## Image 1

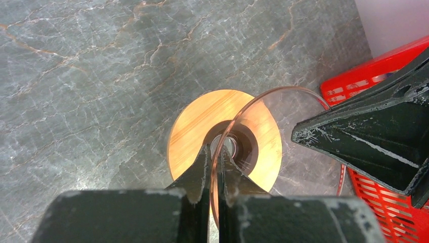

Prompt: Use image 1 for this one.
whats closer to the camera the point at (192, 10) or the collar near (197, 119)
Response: collar near (197, 119)

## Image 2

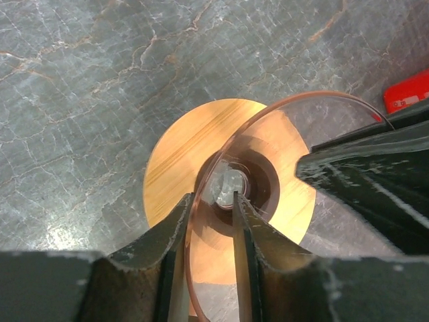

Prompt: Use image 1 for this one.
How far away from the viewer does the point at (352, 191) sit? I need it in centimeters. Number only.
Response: 47.4

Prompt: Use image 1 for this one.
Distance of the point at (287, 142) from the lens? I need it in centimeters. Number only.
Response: 41.5

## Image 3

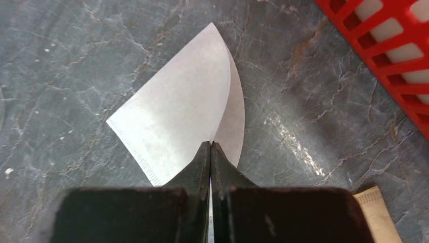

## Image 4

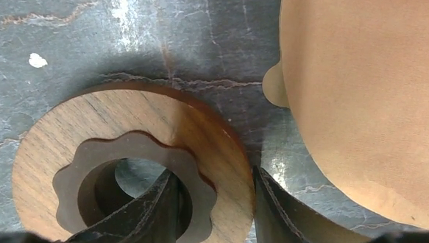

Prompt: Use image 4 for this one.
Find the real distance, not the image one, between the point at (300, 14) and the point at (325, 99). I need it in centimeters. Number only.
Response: 3.5

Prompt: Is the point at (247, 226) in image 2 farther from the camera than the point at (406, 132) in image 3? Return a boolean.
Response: false

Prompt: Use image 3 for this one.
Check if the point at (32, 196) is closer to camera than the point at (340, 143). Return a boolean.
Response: false

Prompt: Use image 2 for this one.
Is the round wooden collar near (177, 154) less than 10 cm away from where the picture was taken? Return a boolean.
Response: false

